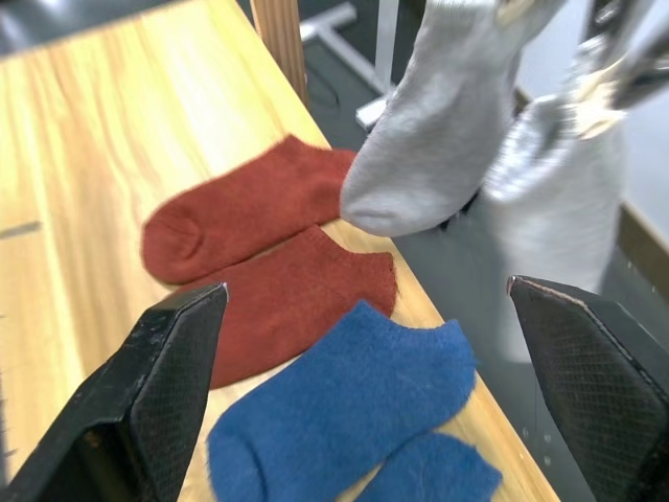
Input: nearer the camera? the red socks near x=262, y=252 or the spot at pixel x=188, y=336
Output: The spot at pixel x=188, y=336.
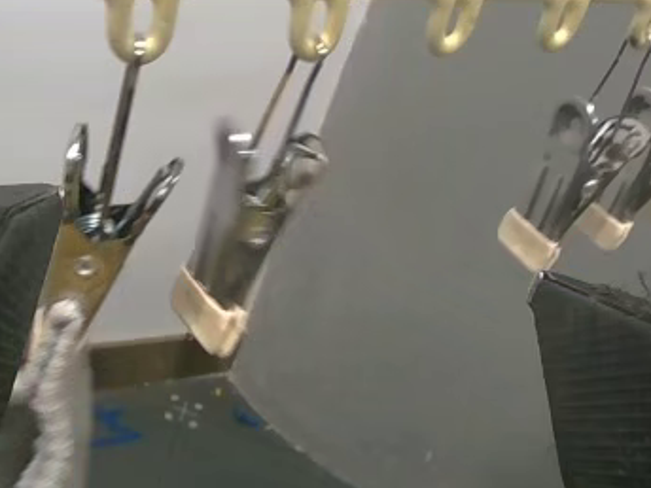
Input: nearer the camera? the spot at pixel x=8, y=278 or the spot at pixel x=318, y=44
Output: The spot at pixel x=8, y=278.
